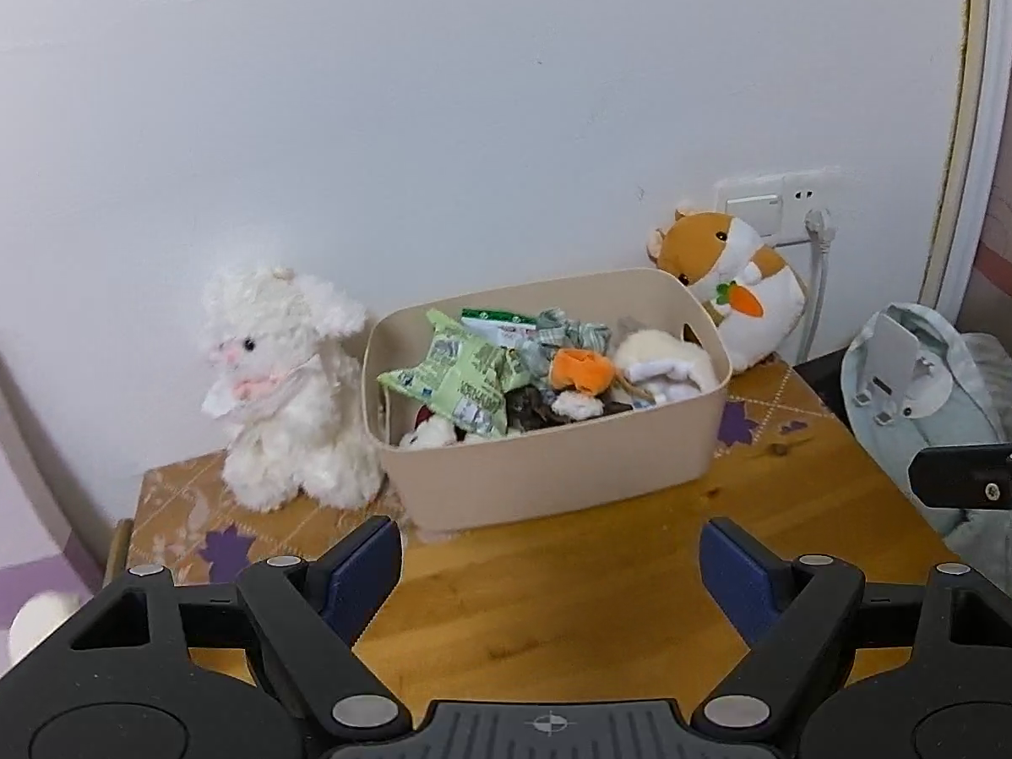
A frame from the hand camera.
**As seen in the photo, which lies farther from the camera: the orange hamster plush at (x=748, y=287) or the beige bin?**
the orange hamster plush

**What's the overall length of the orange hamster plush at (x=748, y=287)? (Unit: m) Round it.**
approximately 0.18 meters

